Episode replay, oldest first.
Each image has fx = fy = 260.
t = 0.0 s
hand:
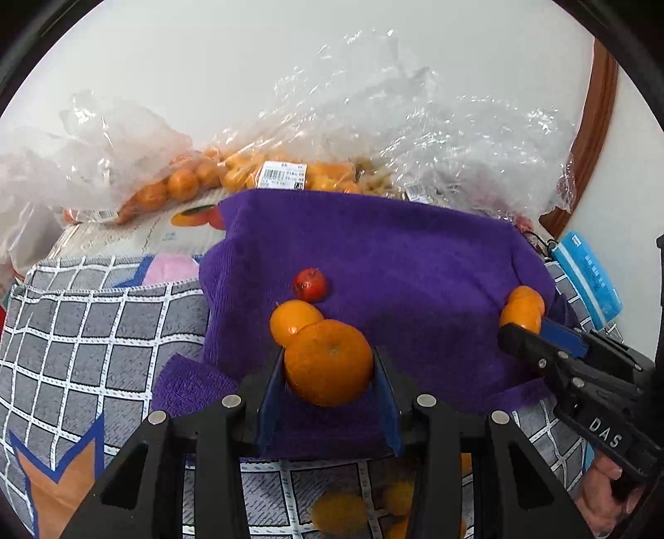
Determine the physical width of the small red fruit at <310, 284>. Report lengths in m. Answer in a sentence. It measures about 0.023 m.
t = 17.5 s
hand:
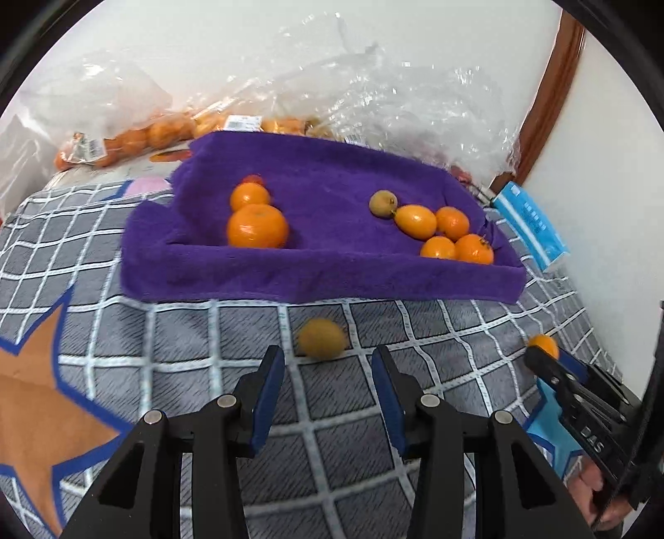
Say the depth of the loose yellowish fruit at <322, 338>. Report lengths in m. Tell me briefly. Estimated at 0.132 m.
